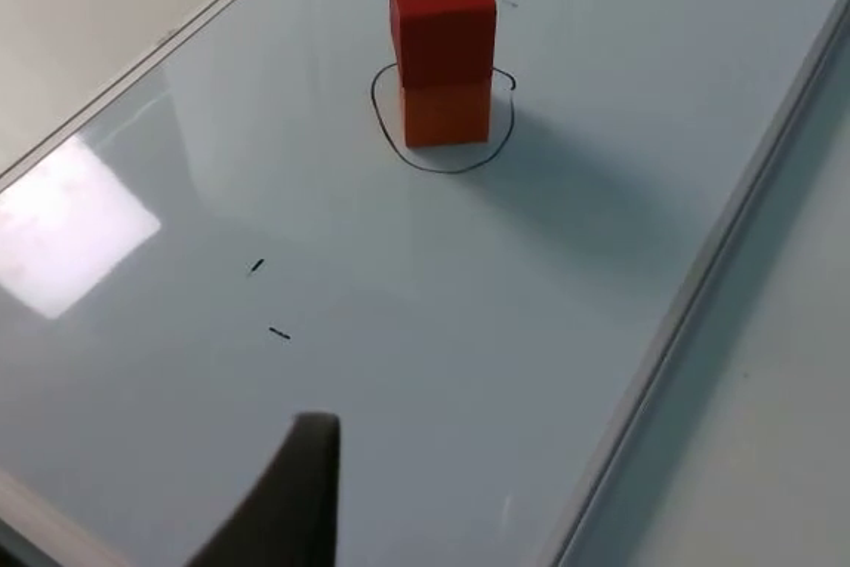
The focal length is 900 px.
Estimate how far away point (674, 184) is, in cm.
50.6
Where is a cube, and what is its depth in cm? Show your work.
Position in the image: (443, 11)
Edges: (391, 24), (496, 16)
Size in the image = sqrt((496 - 391)^2 + (24 - 16)^2) = 105 px
Actual size ≈ 5.5 cm
Distance from the camera = focal length * actual size / size in the image = 900 * 5.5 / 105 = 47.1 cm
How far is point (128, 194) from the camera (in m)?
0.531
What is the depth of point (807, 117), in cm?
53.9
